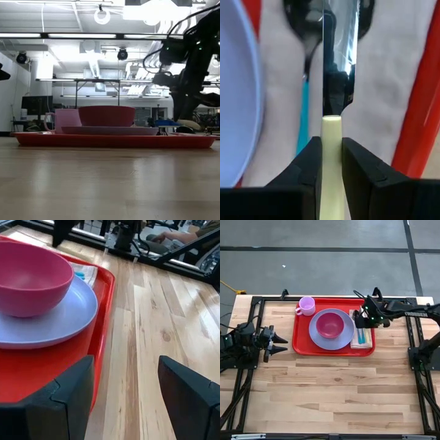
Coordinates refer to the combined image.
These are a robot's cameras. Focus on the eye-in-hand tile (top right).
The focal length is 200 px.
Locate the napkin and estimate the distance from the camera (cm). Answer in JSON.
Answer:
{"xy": [384, 92], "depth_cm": 14.5}

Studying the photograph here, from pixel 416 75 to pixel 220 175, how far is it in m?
0.19

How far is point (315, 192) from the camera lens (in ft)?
0.20

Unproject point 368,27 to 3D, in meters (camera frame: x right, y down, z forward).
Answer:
(0.027, -0.058, 0.142)

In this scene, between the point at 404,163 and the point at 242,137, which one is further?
the point at 242,137

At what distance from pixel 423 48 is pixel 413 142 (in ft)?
0.21

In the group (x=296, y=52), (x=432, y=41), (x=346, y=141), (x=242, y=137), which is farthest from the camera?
(x=242, y=137)

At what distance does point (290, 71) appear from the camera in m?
0.16

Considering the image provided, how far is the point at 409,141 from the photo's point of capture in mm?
142

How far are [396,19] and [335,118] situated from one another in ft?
0.28

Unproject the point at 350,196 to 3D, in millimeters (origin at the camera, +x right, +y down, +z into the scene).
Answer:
(8, 36, 83)

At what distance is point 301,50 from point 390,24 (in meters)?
0.07

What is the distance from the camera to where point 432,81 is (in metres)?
0.13

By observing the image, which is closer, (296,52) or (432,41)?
(432,41)

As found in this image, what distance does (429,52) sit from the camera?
0.443ft

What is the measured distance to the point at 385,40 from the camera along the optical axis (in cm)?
14.0

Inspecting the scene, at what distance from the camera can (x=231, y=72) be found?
0.17m

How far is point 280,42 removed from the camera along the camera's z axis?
0.510 ft

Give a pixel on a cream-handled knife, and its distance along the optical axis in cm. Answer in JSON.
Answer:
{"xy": [337, 66], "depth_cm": 10.5}
